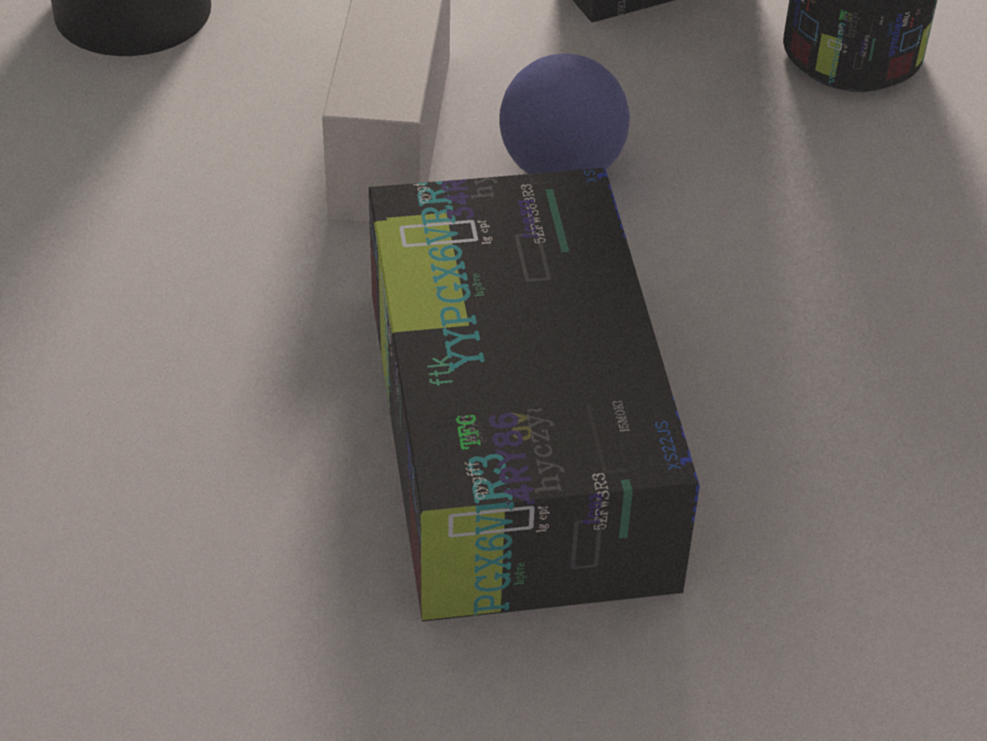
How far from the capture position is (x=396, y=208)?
0.726 meters

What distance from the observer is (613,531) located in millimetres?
643

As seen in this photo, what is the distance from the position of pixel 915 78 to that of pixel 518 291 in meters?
0.294

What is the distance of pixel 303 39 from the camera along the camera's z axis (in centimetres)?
90.1

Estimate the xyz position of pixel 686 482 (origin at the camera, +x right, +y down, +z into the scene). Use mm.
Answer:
(65, 37, 633)

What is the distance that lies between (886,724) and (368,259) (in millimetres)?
294

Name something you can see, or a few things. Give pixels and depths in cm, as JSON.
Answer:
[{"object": "block", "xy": [384, 100], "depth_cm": 77.8}]

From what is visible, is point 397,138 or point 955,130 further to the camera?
point 955,130

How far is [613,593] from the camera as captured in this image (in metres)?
0.669

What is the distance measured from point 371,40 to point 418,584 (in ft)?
0.856

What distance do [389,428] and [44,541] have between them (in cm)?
13.6

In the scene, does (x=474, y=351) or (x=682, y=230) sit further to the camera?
(x=682, y=230)

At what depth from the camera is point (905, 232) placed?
814 millimetres

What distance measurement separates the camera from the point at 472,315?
686 mm

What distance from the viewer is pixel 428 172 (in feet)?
2.720

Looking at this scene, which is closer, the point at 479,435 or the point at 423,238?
the point at 479,435

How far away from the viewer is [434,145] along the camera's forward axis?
0.848 metres

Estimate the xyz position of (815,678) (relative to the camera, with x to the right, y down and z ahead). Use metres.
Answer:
(0.112, 0.107, 0.651)
